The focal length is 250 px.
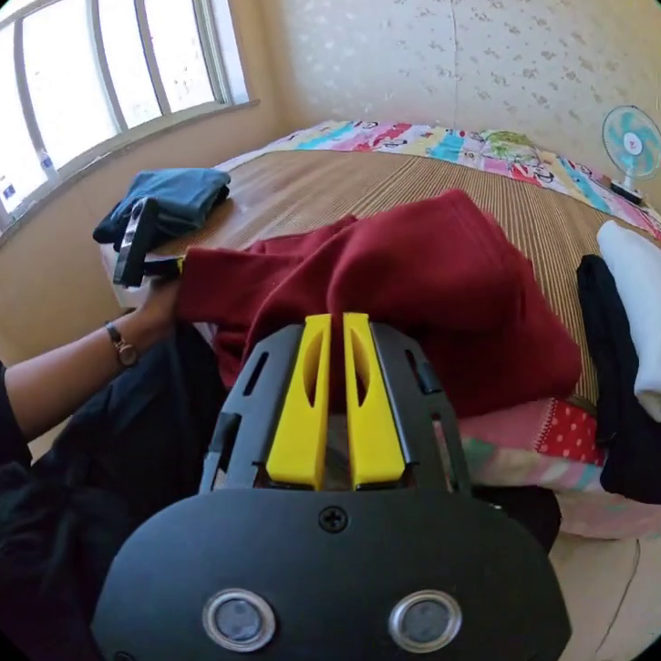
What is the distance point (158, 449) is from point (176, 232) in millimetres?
557

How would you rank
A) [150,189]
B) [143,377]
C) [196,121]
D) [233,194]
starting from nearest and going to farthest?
[143,377]
[150,189]
[233,194]
[196,121]

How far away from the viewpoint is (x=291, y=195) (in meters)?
0.687

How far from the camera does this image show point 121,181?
1038 millimetres

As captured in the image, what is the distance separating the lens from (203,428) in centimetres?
38.3

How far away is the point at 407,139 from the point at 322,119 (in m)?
0.979

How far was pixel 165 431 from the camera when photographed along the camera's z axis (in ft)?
1.123

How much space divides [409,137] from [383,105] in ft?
1.822

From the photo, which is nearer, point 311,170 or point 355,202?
point 355,202

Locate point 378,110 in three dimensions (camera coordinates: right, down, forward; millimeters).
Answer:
(344, -1559, 1397)

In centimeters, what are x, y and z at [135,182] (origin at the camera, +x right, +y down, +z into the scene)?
(-62.2, -46.1, 58.6)

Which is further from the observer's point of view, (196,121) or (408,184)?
(196,121)

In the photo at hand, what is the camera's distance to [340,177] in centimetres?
75.2

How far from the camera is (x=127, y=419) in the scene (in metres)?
0.319

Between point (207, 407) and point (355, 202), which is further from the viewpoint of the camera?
point (355, 202)

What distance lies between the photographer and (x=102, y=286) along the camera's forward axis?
1.210 meters

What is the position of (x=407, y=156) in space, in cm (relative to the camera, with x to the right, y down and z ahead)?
(31.9, -71.3, 87.7)

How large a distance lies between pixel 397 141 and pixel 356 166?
0.484 metres

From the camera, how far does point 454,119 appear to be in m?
1.203

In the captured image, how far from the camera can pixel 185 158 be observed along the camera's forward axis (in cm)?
129.5

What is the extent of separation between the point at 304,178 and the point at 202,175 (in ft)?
1.112

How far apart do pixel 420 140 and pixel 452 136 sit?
11.40 inches

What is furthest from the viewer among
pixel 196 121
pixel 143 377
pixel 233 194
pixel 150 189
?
pixel 196 121
